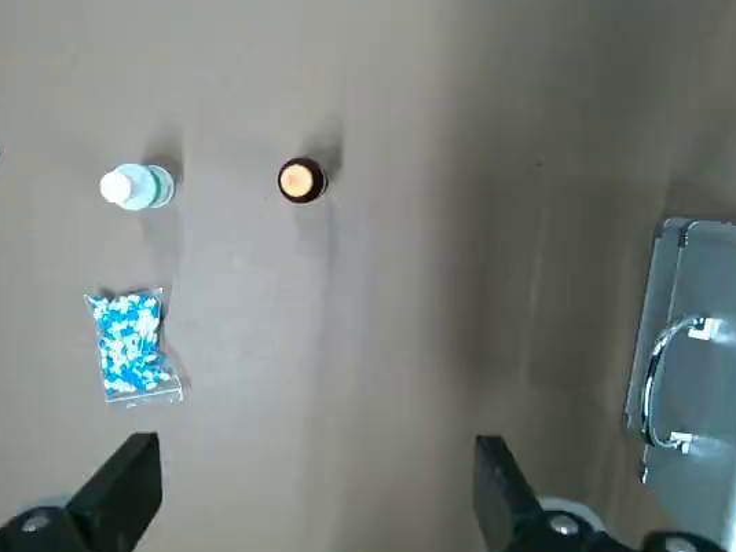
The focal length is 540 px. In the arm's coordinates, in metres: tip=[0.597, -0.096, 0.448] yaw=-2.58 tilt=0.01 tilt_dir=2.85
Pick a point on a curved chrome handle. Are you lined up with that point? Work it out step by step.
Curved chrome handle: at (678, 441)
Spot straight below the gripper: (346, 263)
Error right in the picture ≈ 0.268 m
Error up in the picture ≈ -0.122 m
Picture right, in the arm's axes = (cos(yaw), sin(yaw)) = (cos(-2.58), sin(-2.58)) = (-0.846, -0.533)
Picture up, in the arm's axes = (-sin(yaw), cos(yaw)) = (0.533, -0.846)
Move = error right * picture right + error up * picture up = 0.268 * (-0.846, -0.533) + (-0.122) * (0.533, -0.846) = (-0.292, -0.040) m
Target = tip + move = (0.597, -0.096) + (-0.292, -0.040) = (0.305, -0.136) m
Distance to move = sqrt((-0.292)^2 + (-0.040)^2) = 0.295 m
Lined up (within 0.02 m)? 0.295 >= 0.02, so no
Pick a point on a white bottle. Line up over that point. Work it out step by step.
White bottle: at (134, 186)
Spot straight below the gripper: (346, 263)
Error right in the picture ≈ -0.200 m
Error up in the picture ≈ 0.086 m
Picture right, in the arm's axes = (cos(yaw), sin(yaw)) = (cos(-2.58), sin(-2.58)) = (-0.846, -0.533)
Picture up, in the arm's axes = (-sin(yaw), cos(yaw)) = (0.533, -0.846)
Move = error right * picture right + error up * picture up = -0.200 * (-0.846, -0.533) + 0.086 * (0.533, -0.846) = (0.215, 0.034) m
Target = tip + move = (0.597, -0.096) + (0.215, 0.034) = (0.812, -0.062) m
Distance to move = sqrt(0.215^2 + 0.034^2) = 0.218 m
Lined up to begin with (within 0.02 m)? 0.218 >= 0.02, so no
